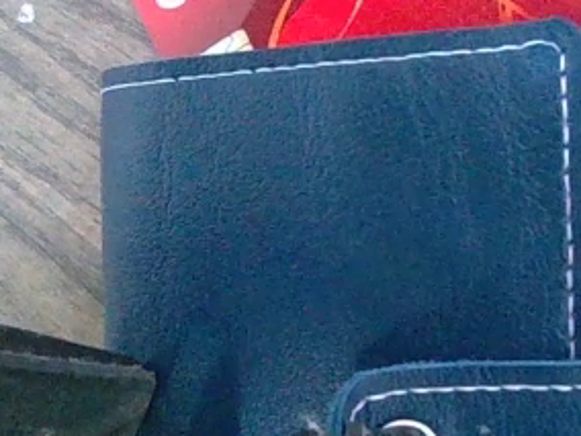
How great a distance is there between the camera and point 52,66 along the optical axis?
0.145 m

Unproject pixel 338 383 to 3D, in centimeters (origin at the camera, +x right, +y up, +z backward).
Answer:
(0.6, -2.1, -10.4)

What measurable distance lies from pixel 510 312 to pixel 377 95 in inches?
1.26

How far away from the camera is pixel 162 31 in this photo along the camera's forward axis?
136 millimetres

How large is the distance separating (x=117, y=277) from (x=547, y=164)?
64 millimetres

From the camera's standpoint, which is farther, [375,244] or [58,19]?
[58,19]

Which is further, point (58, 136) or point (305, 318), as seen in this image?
point (58, 136)

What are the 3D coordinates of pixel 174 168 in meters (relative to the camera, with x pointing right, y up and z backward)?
(-0.016, 0.007, -0.114)

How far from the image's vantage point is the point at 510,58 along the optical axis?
3.78 inches

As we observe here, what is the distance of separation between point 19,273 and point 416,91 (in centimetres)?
8.5

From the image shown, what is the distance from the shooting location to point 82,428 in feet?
0.365

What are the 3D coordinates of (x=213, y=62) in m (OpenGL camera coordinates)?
(-0.011, 0.022, -0.112)

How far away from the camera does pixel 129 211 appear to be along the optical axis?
0.118 m

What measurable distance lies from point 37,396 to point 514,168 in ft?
0.215

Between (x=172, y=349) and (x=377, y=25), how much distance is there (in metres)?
0.057

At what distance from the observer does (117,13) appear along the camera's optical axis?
140 mm

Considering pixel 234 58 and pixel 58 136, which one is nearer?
pixel 234 58

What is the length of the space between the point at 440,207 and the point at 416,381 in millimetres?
21

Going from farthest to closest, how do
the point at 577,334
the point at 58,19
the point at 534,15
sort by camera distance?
the point at 58,19, the point at 534,15, the point at 577,334

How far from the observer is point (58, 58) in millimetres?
144

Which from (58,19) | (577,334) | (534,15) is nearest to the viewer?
(577,334)

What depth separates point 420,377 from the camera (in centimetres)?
9.6

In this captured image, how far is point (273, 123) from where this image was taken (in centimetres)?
10.8
